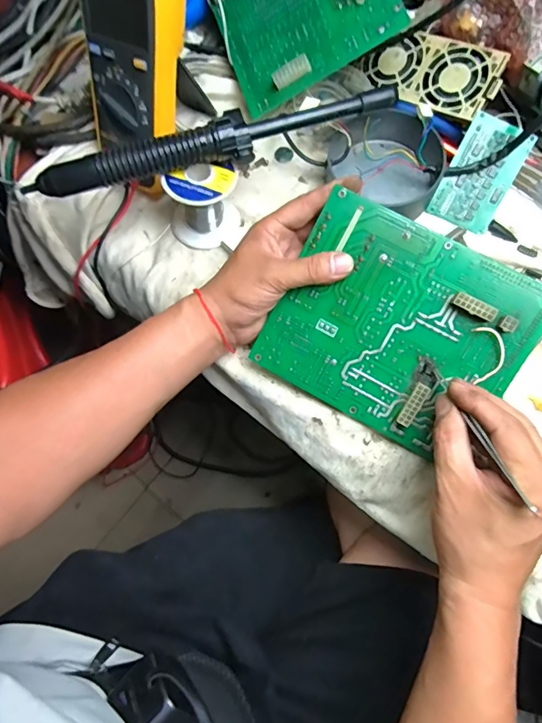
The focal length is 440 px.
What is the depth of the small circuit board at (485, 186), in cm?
41.8
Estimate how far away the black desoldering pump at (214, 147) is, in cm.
36.6
